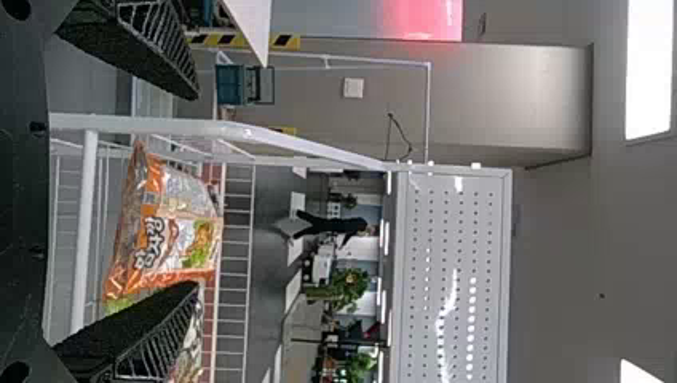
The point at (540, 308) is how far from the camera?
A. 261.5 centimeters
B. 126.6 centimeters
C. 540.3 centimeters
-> A
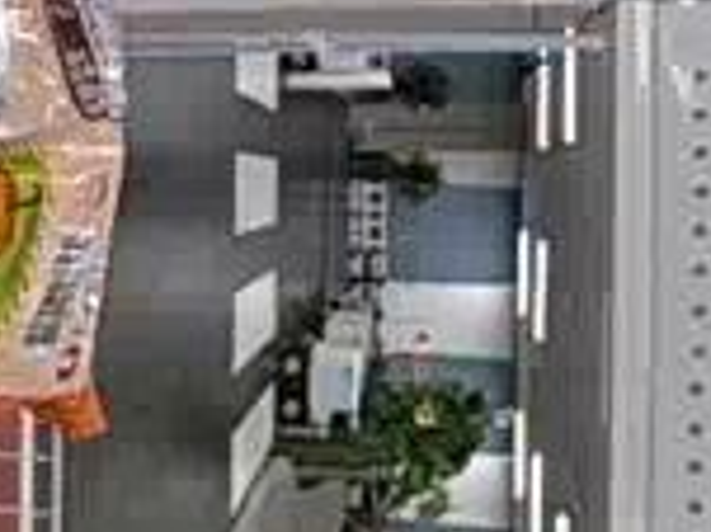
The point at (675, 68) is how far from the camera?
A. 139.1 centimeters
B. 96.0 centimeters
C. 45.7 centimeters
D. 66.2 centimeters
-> C
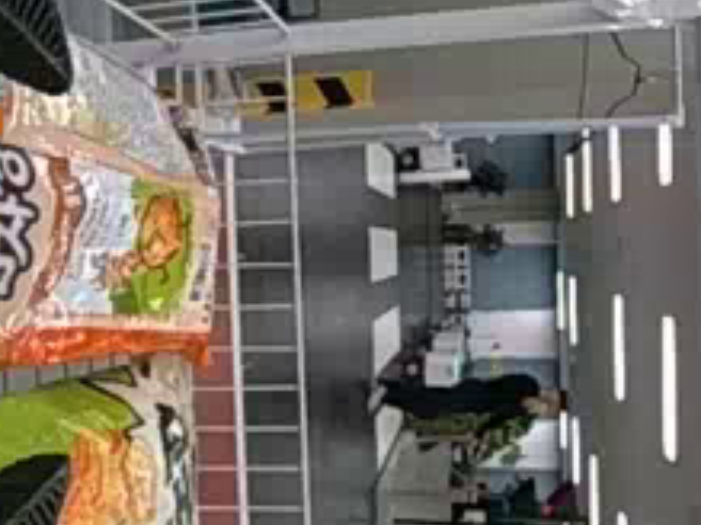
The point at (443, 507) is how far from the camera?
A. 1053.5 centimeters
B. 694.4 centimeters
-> B
